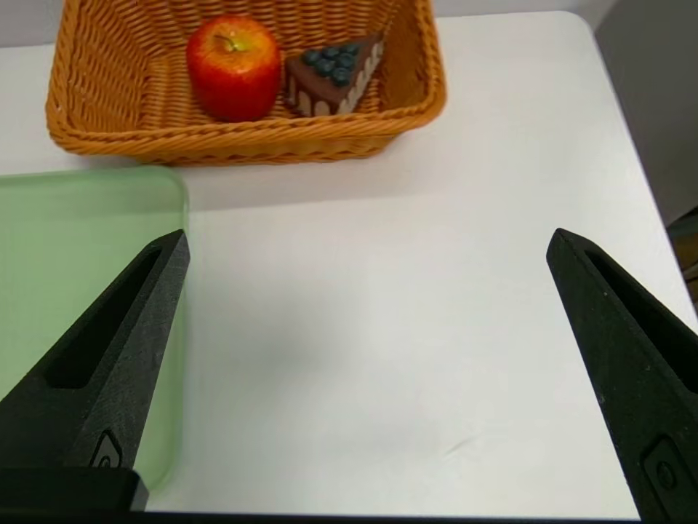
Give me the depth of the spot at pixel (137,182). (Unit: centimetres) 40.8 centimetres
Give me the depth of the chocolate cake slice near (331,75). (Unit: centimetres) 38.3 centimetres
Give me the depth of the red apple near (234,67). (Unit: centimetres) 36.3 centimetres
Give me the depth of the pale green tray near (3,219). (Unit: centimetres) 39.3 centimetres
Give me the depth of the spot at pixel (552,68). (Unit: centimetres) 47.3 centimetres
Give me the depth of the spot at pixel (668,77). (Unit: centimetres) 64.4 centimetres
